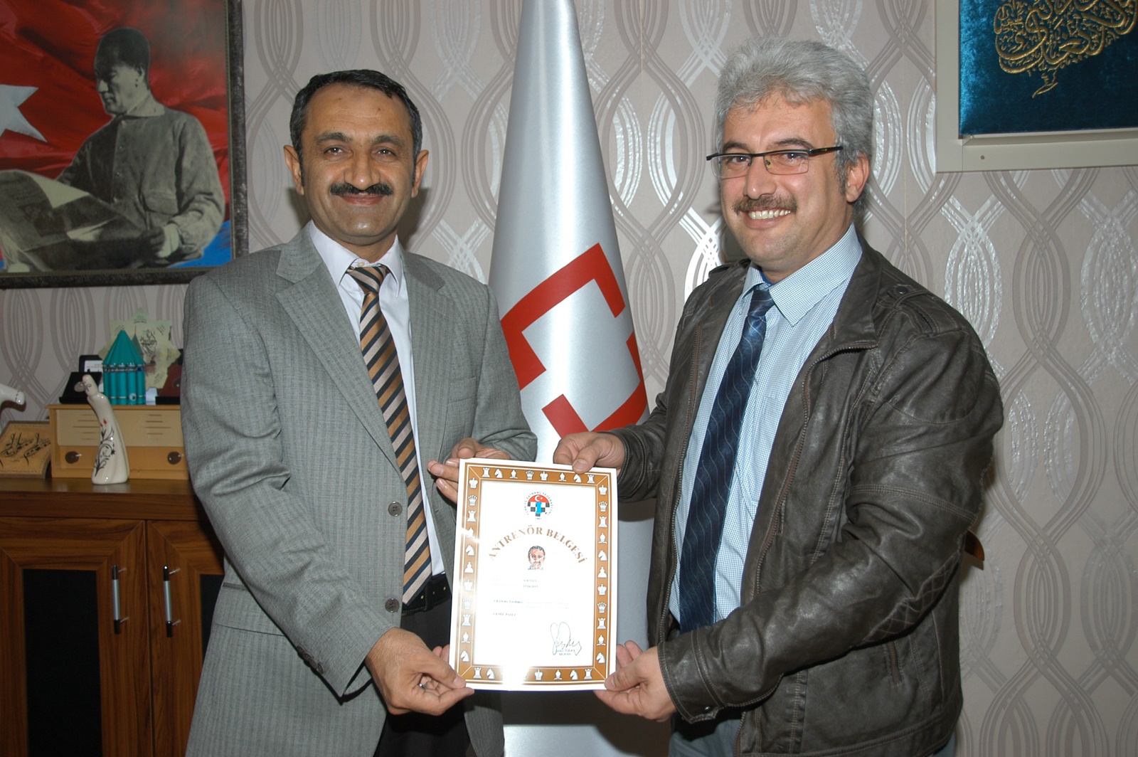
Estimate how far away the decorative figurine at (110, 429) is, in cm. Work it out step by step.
Edge pixels: (90, 374), (107, 484)
Real span ≈ 22.8 cm
Span in pixels = sqrt((107 - 90)^2 + (484 - 374)^2) = 111 px
Focal length ≈ 1040 px
Depth = focal length * real span / span in pixels = 1040 * 22.8 / 111 = 213.6 cm
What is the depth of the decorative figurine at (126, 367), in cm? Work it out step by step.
Edge pixels: (122, 329), (123, 404)
Real span ≈ 16.2 cm
Span in pixels = sqrt((123 - 122)^2 + (404 - 329)^2) = 75 px
Depth = focal length * real span / span in pixels = 1040 * 16.2 / 75 = 224.6 cm
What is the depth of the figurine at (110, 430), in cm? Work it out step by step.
Edge pixels: (90, 374), (102, 485)
Real span ≈ 22.7 cm
Span in pixels = sqrt((102 - 90)^2 + (485 - 374)^2) = 112 px
Depth = focal length * real span / span in pixels = 1040 * 22.7 / 112 = 210.8 cm
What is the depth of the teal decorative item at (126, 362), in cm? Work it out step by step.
Edge pixels: (122, 329), (122, 404)
Real span ≈ 16.2 cm
Span in pixels = 404 - 329 = 75 px
Depth = focal length * real span / span in pixels = 1040 * 16.2 / 75 = 224.6 cm
